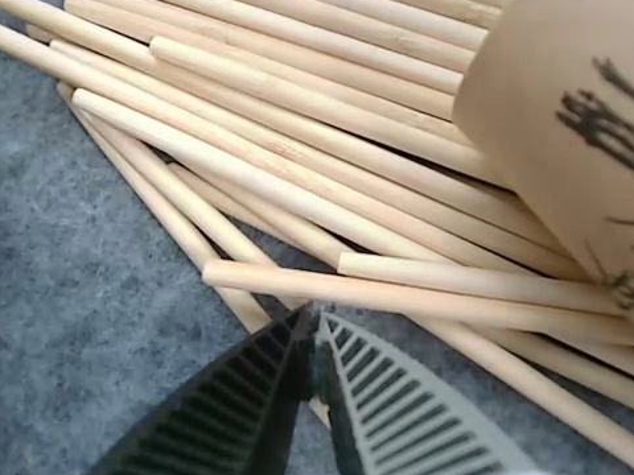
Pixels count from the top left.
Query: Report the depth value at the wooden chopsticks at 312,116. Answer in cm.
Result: 12.9
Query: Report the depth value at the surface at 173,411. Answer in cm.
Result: 9.4
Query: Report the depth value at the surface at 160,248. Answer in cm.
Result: 14.0
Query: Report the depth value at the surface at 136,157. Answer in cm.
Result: 13.7
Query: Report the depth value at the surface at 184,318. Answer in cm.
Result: 13.8
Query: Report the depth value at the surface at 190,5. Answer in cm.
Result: 13.6
